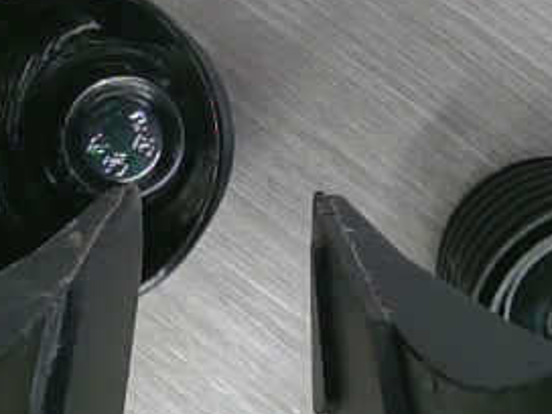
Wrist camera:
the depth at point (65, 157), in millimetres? 285 millimetres
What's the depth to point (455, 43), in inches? 12.8 inches
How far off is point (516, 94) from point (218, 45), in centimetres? 12.5 centimetres
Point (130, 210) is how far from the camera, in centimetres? 14.1 centimetres
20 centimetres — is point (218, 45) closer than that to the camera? No
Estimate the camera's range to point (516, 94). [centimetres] 32.9 centimetres
